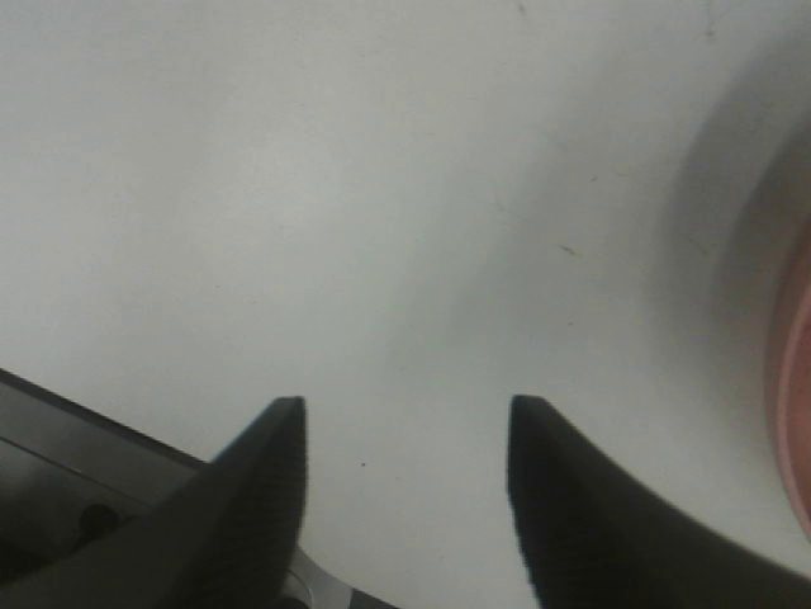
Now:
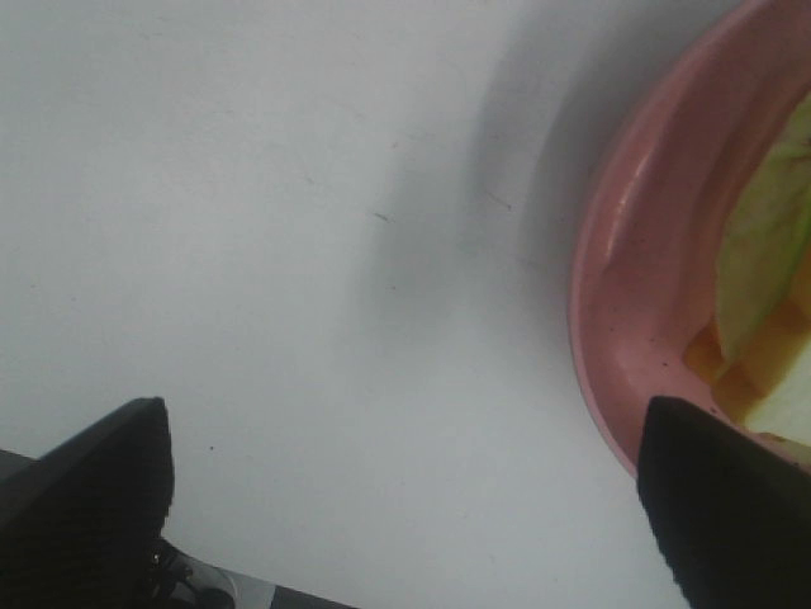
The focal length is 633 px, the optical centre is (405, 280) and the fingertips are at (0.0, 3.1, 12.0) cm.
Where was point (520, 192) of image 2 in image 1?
[719, 239]
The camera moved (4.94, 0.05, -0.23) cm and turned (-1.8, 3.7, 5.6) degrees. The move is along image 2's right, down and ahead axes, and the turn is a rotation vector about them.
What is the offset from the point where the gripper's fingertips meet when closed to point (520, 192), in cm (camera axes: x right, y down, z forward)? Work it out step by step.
Same point in image 1: (719, 239)
Lens distortion: small
Without the rotation = (719, 239) rotated by (1.8, -3.7, -5.6) degrees = (664, 193)
Parallax in x = 664 - 520 = 144 px
Pixels from centre = 664 - 405 = 259 px
Depth = (focal length · move right - pixels from centre · move ahead) / parallax = (633 · 4.94 - 259 · (-0.23)) / 144 = (3127.02 - (-59.57)) / 144 = 3186.59 / 144 = 22.1 cm
Right of the camera = (x - centre x) · depth / focal length = (520 - 405) · 22.1 / 633 = 4.0 cm
Down from the camera = (y - centre y) · depth / focal length = (192 - 280) · 22.1 / 633 = -3.1 cm
From the fingertips = (right, down, depth) - fingertips = (4.0, -3.1, 22.1) - (0.0, 3.1, 12.0) = (4.0, -6.2, 10.1) cm
Between the fingers? no
